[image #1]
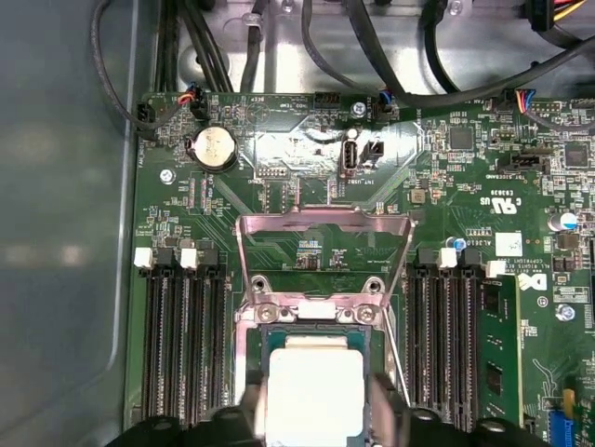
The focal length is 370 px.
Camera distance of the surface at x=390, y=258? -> approx. 17.9 centimeters
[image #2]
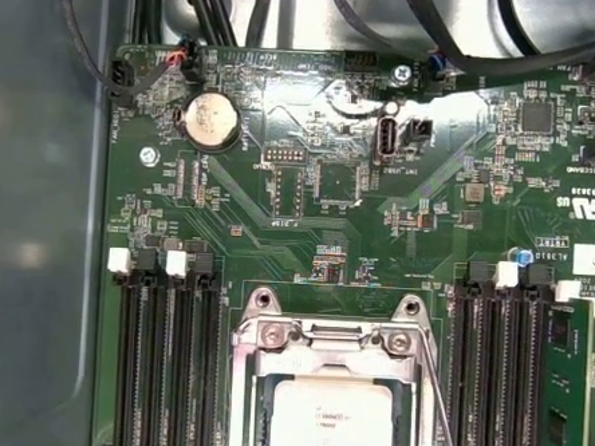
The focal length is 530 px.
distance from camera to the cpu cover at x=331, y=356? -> approx. 19.0 centimeters
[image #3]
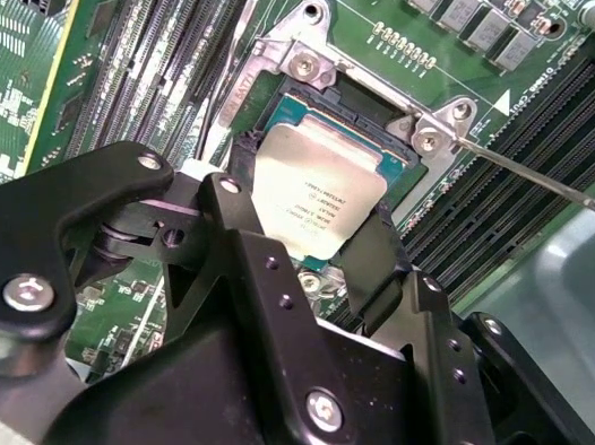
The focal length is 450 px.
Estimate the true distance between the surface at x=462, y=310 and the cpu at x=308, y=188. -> approx. 9.3 centimeters
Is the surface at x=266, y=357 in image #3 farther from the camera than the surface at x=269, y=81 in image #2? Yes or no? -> no
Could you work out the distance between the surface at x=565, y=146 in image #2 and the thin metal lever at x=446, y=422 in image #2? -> approx. 11.3 centimeters
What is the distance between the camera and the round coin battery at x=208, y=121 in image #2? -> approx. 20.0 centimeters
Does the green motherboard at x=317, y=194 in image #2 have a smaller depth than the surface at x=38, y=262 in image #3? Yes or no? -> no
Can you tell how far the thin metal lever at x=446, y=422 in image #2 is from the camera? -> approx. 19.1 centimeters
